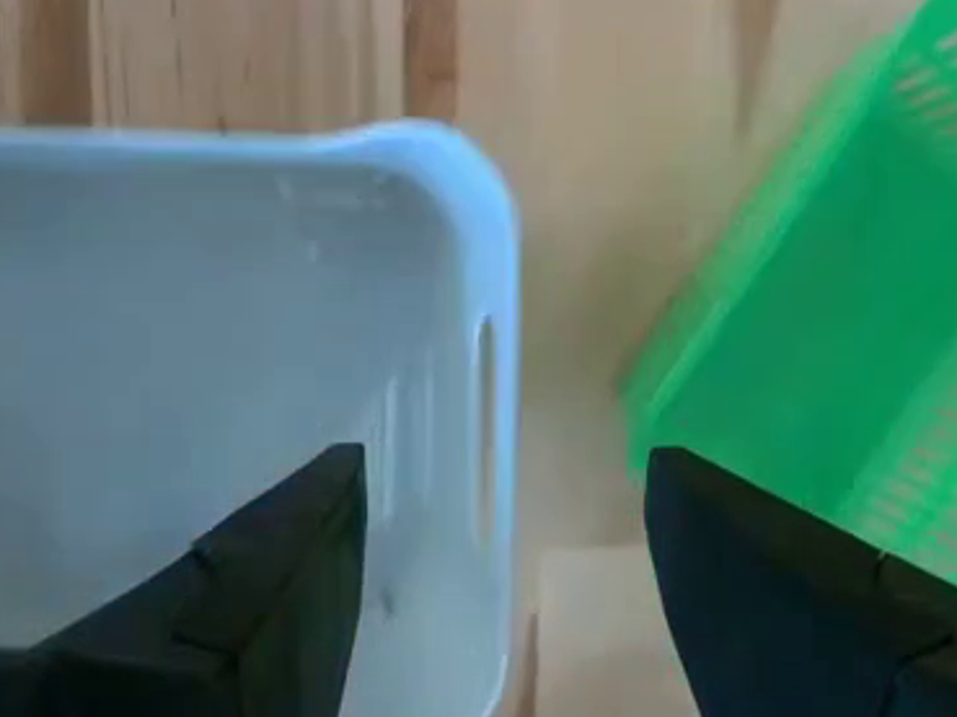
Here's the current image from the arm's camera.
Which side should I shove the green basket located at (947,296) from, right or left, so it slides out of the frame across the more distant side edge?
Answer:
right
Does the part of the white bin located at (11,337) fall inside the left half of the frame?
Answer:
yes
